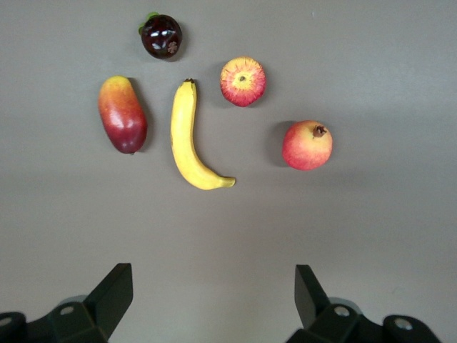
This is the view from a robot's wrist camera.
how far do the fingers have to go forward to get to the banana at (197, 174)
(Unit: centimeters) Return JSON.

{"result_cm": 30.6}

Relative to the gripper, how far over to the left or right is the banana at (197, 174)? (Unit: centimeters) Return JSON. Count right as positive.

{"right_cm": -4.6}

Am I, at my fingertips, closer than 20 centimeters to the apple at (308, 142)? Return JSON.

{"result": false}

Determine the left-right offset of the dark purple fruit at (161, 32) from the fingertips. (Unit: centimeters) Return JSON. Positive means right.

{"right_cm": -9.0}

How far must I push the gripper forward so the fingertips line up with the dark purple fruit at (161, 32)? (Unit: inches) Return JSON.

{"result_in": 10.0}

